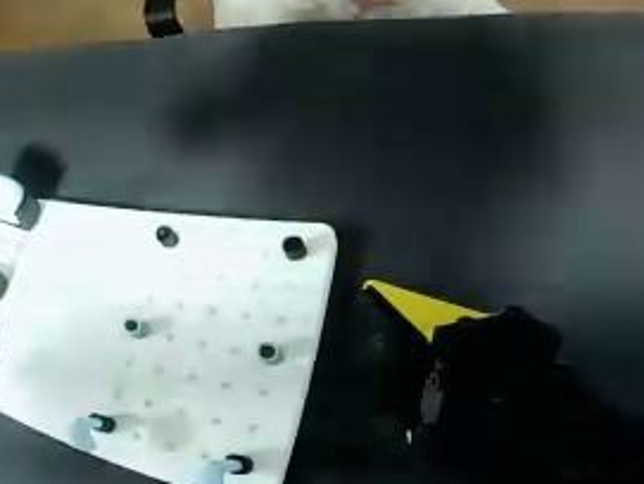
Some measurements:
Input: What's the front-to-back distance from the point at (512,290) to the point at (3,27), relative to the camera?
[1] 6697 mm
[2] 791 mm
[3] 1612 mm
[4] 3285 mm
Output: [3]
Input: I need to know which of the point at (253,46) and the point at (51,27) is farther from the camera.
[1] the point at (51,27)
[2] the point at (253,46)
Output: [1]
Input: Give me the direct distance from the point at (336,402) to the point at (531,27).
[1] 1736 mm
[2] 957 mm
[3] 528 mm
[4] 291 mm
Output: [4]
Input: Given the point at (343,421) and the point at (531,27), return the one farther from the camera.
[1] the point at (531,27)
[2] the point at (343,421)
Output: [1]
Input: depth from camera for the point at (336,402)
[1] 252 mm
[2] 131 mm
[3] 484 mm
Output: [1]
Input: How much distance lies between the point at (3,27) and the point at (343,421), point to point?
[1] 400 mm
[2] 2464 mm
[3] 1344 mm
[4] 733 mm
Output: [2]
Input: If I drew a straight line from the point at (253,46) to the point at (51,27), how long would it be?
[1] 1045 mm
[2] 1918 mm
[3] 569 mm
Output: [2]
